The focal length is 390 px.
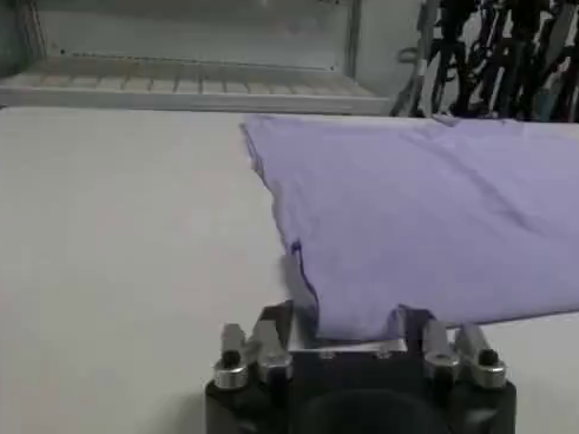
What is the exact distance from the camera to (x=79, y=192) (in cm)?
32.0

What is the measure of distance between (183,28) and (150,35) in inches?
3.78

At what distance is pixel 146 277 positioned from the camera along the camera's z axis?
24.0 centimetres

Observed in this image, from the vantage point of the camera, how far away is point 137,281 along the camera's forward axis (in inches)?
9.36

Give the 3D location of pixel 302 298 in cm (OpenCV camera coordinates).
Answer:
(0.8, 4.9, 23.3)

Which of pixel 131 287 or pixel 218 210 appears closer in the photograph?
pixel 131 287

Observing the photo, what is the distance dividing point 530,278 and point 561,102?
1.401m

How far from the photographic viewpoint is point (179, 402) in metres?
0.172

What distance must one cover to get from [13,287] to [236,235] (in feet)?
0.427

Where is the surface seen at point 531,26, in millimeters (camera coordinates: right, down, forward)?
(764, -603, 1165)

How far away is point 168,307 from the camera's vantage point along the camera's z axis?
0.220m

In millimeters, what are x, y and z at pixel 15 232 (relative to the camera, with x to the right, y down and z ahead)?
(-179, 11, 271)

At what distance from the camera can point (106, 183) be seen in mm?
335

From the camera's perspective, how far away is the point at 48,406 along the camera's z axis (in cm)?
17.0

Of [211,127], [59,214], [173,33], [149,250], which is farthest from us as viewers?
[173,33]

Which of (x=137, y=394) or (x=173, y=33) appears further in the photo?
(x=173, y=33)

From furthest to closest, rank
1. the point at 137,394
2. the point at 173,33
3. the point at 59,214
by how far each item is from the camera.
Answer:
the point at 173,33 → the point at 59,214 → the point at 137,394

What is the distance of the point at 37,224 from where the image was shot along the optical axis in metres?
0.280

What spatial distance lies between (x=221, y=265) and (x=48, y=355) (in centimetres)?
9.9

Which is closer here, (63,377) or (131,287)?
(63,377)

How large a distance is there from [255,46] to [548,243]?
3.717 ft

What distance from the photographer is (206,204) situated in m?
0.315

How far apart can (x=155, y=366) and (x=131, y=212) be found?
143 mm
